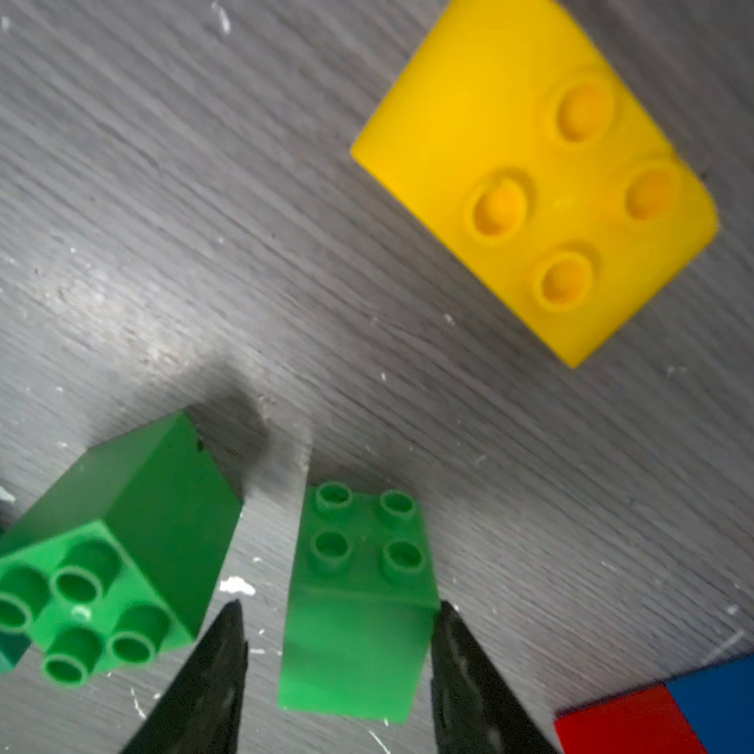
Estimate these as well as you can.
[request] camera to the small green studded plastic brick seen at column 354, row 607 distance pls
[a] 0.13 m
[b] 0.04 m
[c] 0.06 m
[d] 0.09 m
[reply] d
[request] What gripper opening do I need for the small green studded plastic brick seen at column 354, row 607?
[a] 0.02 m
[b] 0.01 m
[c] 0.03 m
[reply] c
